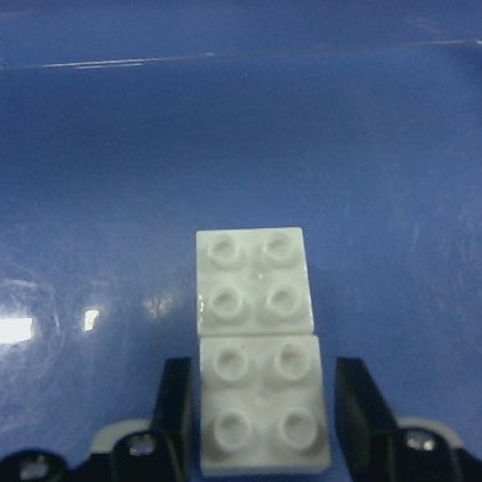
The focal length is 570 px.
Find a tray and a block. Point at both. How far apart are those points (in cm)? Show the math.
Tray: at (48, 127), depth ≈ 21.7 cm
Block: at (253, 285), depth ≈ 16.2 cm
Difference in the image plane ≈ 9.0 cm
Depth difference = 21.7 - 16.2 = 5.5 cm
Straight-line distance = √(difference in the image plane² + depth difference²) = √(9.0² + 5.5²) = 10.5 cm
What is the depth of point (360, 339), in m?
0.173
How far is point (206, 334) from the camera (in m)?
0.155
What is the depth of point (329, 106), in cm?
22.3
